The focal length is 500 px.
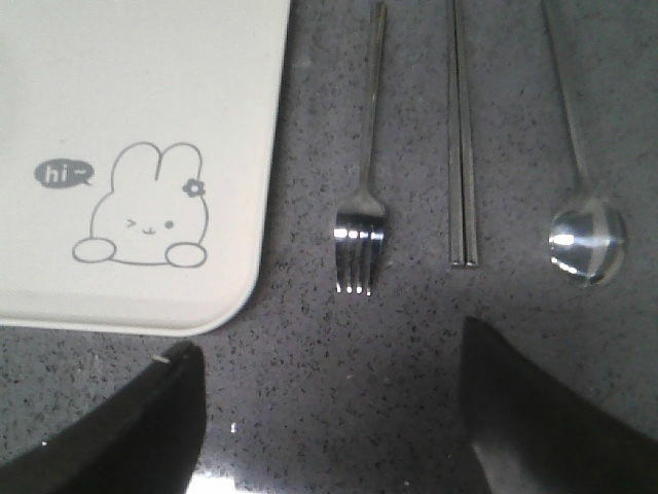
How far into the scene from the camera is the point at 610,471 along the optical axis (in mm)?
64

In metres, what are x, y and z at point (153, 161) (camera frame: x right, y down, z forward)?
(-0.093, -0.040, 0.274)

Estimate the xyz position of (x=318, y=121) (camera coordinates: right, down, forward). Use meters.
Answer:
(-0.004, -0.063, 0.281)

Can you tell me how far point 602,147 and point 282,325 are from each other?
0.19 metres

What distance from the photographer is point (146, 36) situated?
30.4cm

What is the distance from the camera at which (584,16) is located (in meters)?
0.30

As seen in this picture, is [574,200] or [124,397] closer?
[124,397]

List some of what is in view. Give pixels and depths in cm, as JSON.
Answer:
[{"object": "tray", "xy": [154, 124], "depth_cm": 28.2}, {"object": "spoon", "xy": [586, 238], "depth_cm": 25.0}, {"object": "fork", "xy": [363, 227], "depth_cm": 25.5}]

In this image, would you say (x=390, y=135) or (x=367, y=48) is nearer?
(x=390, y=135)

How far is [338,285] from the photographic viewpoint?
247 mm

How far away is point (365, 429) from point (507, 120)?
0.18m

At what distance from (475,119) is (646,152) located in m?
0.09

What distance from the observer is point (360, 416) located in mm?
227

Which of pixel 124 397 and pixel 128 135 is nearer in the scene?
pixel 124 397

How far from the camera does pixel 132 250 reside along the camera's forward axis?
0.842 feet

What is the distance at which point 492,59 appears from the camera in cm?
29.2

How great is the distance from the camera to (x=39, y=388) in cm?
23.6

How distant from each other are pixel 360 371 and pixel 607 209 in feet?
0.48
